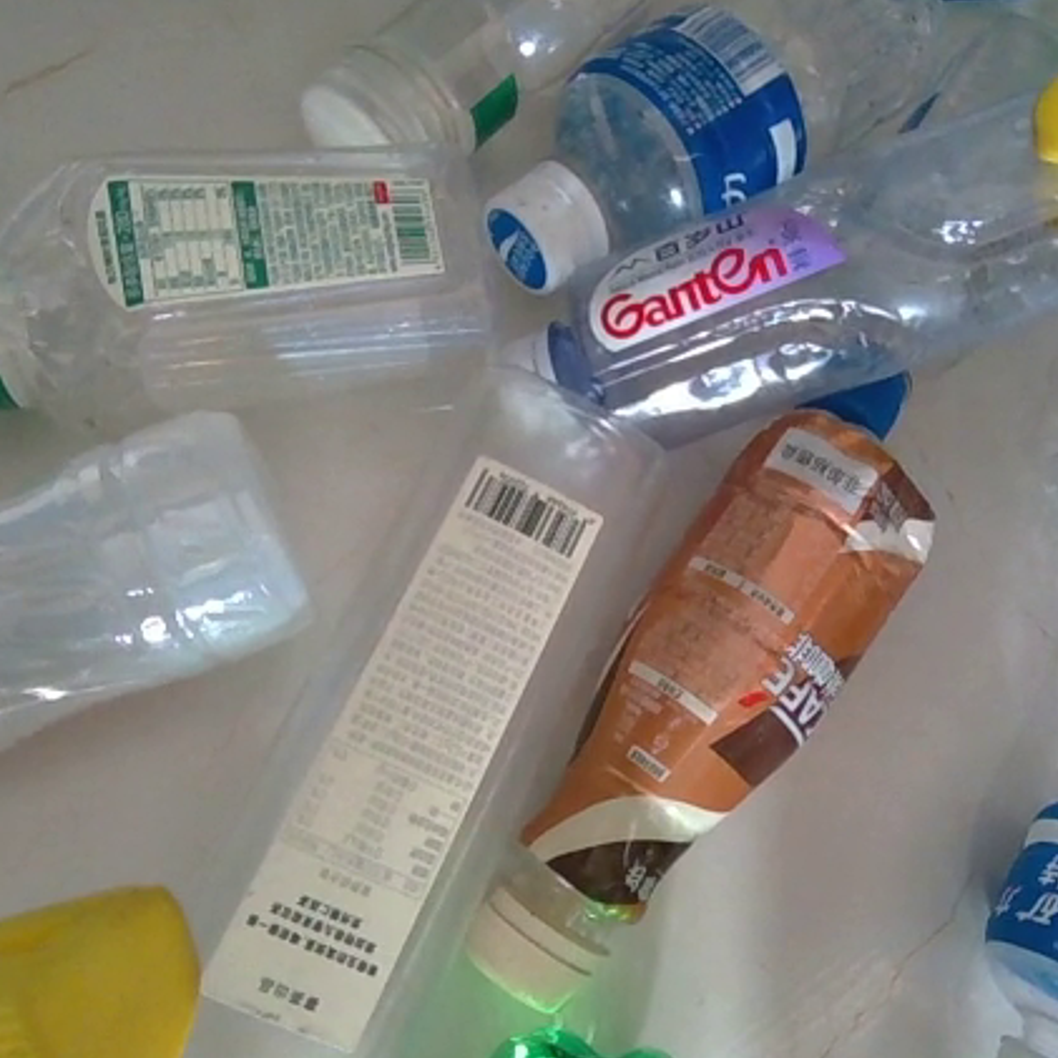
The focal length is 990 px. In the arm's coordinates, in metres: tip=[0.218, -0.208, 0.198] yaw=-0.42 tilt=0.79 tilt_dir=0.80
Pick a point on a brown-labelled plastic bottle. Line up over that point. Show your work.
Brown-labelled plastic bottle: pixel (730, 657)
Going straight down, the gripper lands at: (485, 891)
Error right in the image ≈ 0.055 m
Error up in the image ≈ 0.053 m
Image right, in the arm's axes = (cos(yaw), sin(yaw)) = (cos(-0.42), sin(-0.42)) = (0.913, -0.408)
Image up, in the arm's axes = (-sin(yaw), cos(yaw)) = (0.408, 0.913)
Move = error right × image right + error up × image up = 0.055 × (0.913, -0.408) + 0.053 × (0.408, 0.913) = (0.072, 0.026) m
Target = tip + move = (0.218, -0.208) + (0.072, 0.026) = (0.290, -0.182) m
Length of the move = √(0.072² + 0.026²) = 0.077 m
Lined up before the move (within 0.02 m)? 0.077 ≥ 0.02, so no
